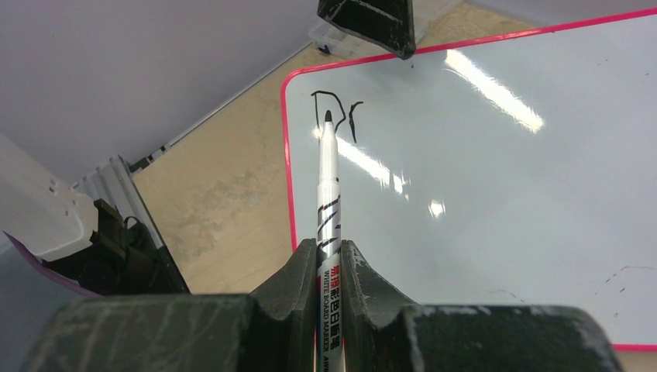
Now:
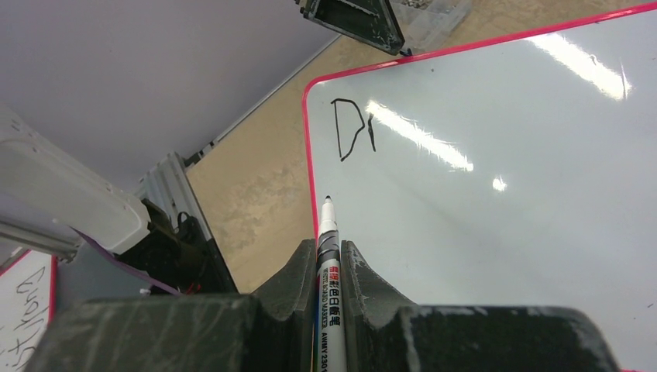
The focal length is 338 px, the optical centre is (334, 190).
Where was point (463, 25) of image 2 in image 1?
[421, 44]
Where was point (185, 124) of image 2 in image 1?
[134, 125]
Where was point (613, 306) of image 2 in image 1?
[577, 285]
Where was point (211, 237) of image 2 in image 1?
[162, 245]
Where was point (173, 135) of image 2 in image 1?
[119, 136]
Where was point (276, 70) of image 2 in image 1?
[236, 76]
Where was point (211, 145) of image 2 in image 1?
[163, 150]
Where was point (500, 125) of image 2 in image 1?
[475, 119]
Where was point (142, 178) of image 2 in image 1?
[77, 183]
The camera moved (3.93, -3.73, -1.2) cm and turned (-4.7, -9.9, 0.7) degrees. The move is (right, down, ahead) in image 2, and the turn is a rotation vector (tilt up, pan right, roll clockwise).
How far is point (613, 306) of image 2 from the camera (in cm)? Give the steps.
In image 1: (577, 285)
Lens distortion: small
Corrected for the turn = (577, 285) rotated by (4.7, 9.9, -0.7) degrees = (674, 264)
Shift in x = 674 - 613 = 61 px
Pixels from centre = 674 - 334 = 340 px
Depth = (focal length · move right - pixels from centre · move ahead) / shift = (338 · 3.93 - 340 · (-1.2)) / 61 = (1328.34 - (-408)) / 61 = 1736.34 / 61 = 28.5 cm
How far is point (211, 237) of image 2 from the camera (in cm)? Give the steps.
In image 1: (162, 245)
Lens distortion: small
Corrected for the turn = (162, 245) rotated by (4.7, 9.9, -0.7) degrees = (232, 216)
Shift in x = 232 - 211 = 21 px
Pixels from centre = 232 - 334 = -102 px
Depth = (focal length · move right - pixels from centre · move ahead) / shift = (338 · 3.93 - (-102) · (-1.2)) / 21 = (1328.34 - 122.4) / 21 = 1205.94 / 21 = 57.4 cm
